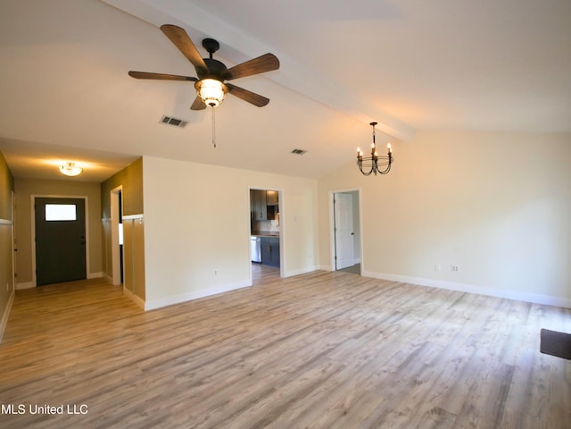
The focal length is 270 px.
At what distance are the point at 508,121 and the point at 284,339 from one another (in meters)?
4.27

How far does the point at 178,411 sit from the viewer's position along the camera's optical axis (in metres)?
2.00

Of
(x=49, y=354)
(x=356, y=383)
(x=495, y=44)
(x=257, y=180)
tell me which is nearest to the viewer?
(x=495, y=44)

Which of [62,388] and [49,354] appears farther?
[49,354]

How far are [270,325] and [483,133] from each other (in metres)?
4.71

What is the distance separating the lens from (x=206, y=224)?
5016 millimetres

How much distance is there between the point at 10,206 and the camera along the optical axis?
16.1 ft

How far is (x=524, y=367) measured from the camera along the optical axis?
249cm

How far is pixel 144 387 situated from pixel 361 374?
189 cm

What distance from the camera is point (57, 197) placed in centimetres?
648

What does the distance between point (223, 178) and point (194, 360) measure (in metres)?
3.39

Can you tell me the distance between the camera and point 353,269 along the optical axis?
23.0ft

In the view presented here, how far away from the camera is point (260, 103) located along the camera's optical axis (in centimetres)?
239

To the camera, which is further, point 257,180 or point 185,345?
point 257,180

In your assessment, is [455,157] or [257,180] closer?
[455,157]

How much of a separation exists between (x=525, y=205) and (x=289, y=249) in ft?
14.6

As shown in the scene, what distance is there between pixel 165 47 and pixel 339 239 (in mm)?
5764

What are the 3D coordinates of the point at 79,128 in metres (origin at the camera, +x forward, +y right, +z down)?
(3.31, -2.53, -1.06)

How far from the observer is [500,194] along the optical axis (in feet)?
14.7

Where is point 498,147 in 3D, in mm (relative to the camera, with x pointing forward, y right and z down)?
(4488, 3551, -1124)

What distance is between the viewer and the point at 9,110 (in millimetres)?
2816

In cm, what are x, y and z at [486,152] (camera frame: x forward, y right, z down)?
(460, 344, -106)

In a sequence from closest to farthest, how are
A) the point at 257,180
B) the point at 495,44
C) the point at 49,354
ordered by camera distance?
the point at 495,44 < the point at 49,354 < the point at 257,180
